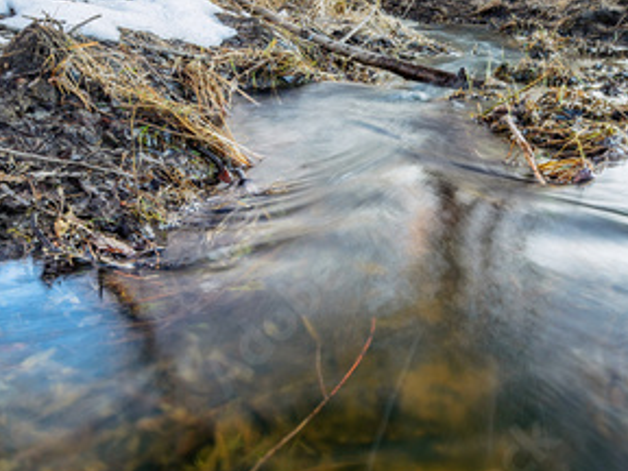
Input: I need to know which of the dead grass clump at column 134, row 90 and the fallen branch at column 264, row 461 is farther from the camera.
A: the fallen branch B: the dead grass clump
Output: B: the dead grass clump
